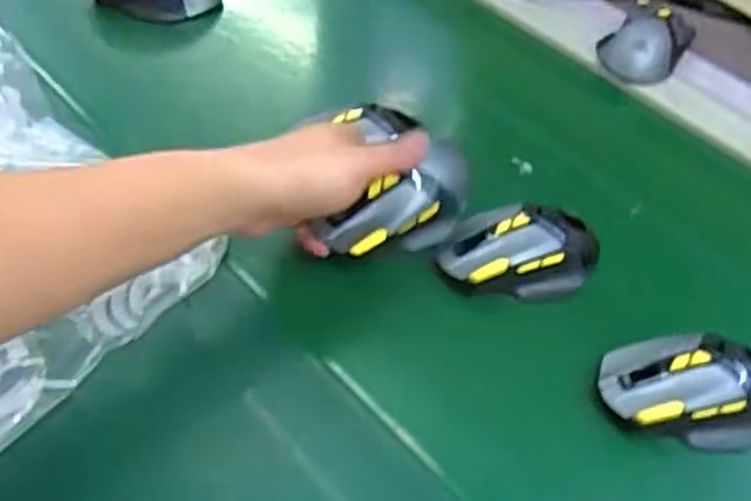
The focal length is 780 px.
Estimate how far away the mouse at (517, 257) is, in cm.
55.2
